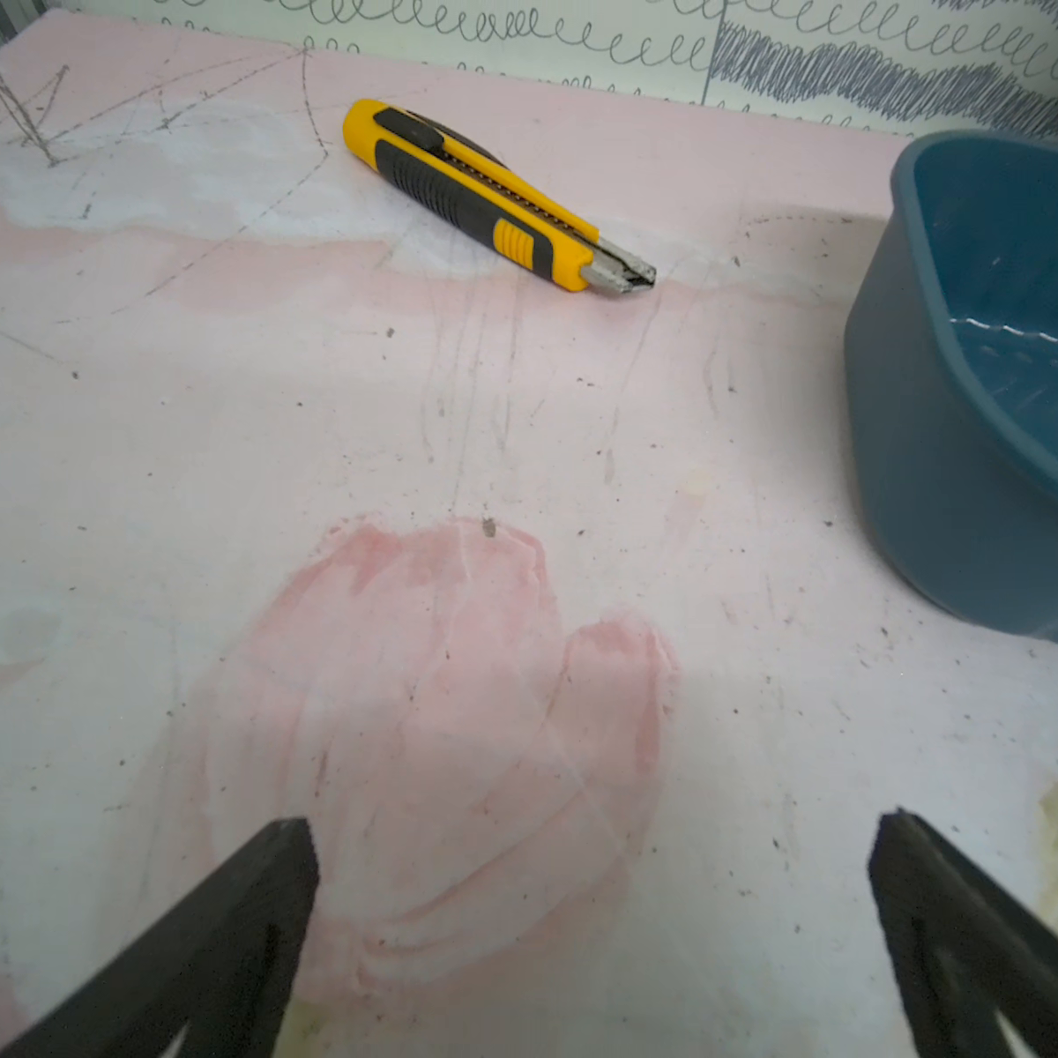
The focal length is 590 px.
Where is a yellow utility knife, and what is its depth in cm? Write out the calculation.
Location: (491, 196)
Opposite edges: (474, 239), (516, 176)
Apparent size = sqrt((516 - 474)^2 + (239 - 176)^2) = 76 px
Real size ≈ 3.0 cm
Distance = focal length * real size / apparent size = 590 * 3.0 / 76 = 23.3 cm
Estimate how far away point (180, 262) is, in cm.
21.9
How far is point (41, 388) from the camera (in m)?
0.182
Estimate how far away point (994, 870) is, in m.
0.142
